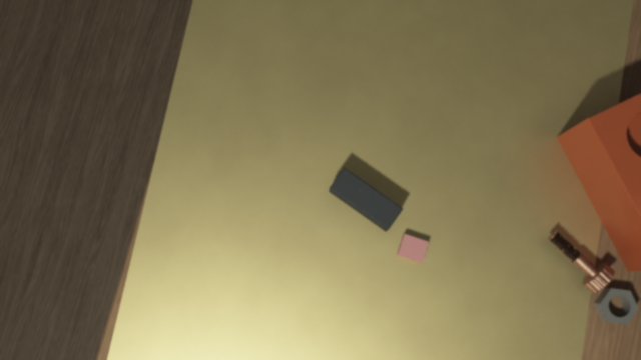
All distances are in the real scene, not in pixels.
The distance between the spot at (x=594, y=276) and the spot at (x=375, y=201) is 17.7cm.
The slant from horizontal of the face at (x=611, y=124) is 0°.
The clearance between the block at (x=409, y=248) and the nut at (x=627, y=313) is 13.9cm.
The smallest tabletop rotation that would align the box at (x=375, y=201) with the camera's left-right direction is 35°.
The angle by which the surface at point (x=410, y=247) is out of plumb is 90°.
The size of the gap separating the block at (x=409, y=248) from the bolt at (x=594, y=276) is 9.3cm.
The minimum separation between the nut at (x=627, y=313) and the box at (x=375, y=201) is 16.8cm.
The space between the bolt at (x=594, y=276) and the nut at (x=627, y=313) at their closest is 0.8cm.
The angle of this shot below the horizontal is 82°.
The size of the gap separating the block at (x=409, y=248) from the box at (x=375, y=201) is 1.2cm.
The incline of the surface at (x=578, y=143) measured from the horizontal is 90°.
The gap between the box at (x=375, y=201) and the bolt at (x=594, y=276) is 11.7cm.
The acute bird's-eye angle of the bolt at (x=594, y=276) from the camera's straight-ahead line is 48°.
